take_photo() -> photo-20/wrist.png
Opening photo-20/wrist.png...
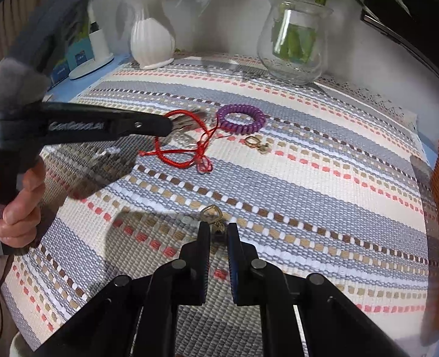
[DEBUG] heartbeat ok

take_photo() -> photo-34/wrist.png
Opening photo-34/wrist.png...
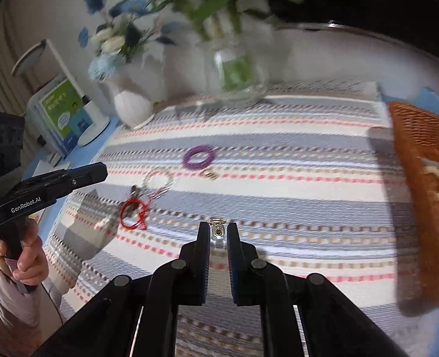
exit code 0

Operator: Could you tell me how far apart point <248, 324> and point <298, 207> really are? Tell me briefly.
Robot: approx 14.0 cm
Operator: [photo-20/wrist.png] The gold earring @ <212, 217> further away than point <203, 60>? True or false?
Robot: false
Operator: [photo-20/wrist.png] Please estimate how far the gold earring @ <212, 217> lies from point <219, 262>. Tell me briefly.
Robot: Looks like 3.5 cm.
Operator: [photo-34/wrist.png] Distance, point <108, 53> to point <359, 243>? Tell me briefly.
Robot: roughly 53.0 cm
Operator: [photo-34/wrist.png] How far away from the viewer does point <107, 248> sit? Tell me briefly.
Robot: Maybe 23.8 cm.
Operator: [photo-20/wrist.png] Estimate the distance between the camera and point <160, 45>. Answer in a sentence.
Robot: The camera is 27.7 cm from point <160, 45>.
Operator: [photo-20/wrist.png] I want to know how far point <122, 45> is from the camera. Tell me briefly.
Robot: Maybe 41.8 cm.
